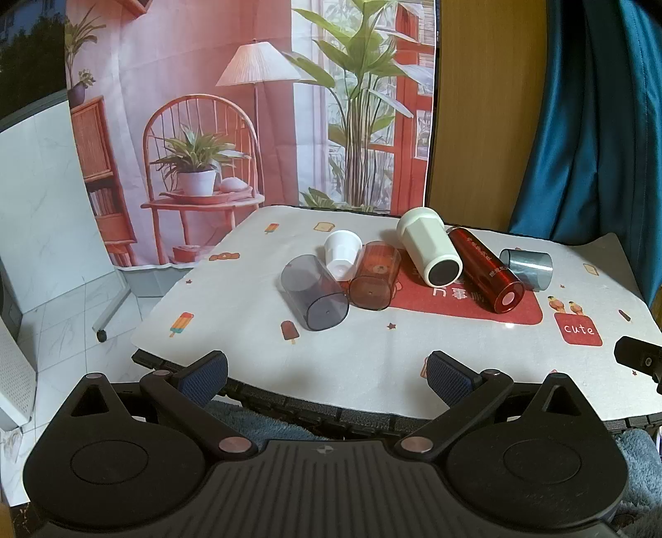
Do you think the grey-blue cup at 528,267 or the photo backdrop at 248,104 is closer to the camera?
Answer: The grey-blue cup
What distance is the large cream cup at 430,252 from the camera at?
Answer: 17.6 inches
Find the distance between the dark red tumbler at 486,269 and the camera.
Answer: 17.0 inches
